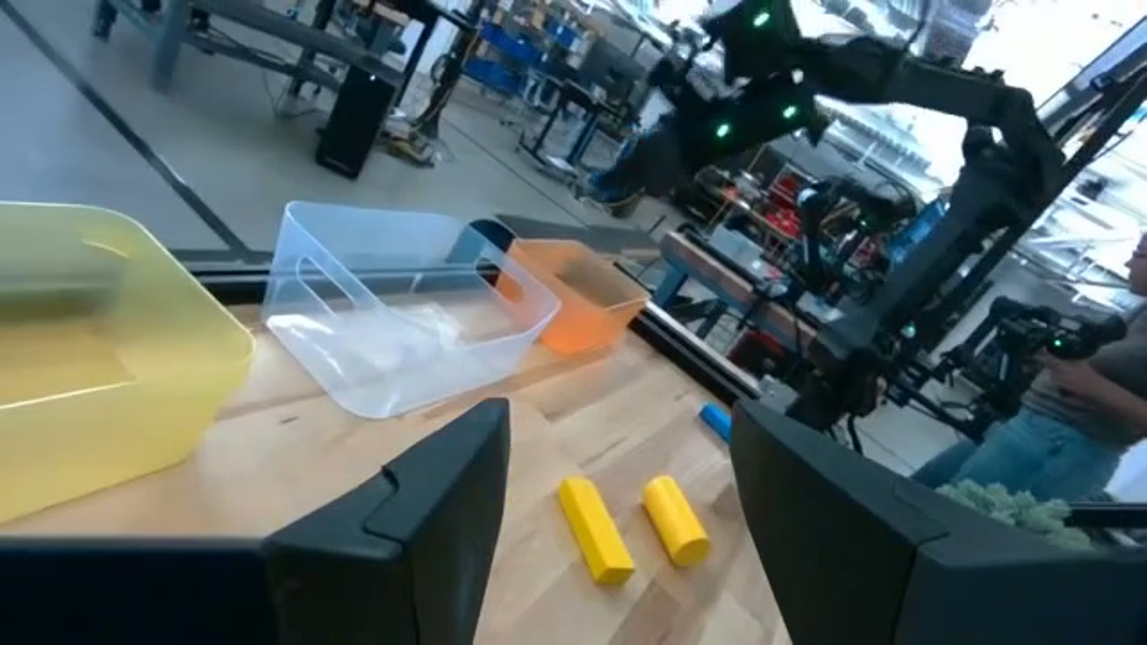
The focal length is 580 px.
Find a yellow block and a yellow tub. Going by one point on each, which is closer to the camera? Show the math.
Yellow block: pixel (583, 507), depth ≈ 38.6 cm
Yellow tub: pixel (126, 348), depth ≈ 30.1 cm
Compare the depths: 30.1 < 38.6
Closer to the camera: yellow tub
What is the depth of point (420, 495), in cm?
6.8
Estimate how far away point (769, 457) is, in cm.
8.9
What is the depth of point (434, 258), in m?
0.544
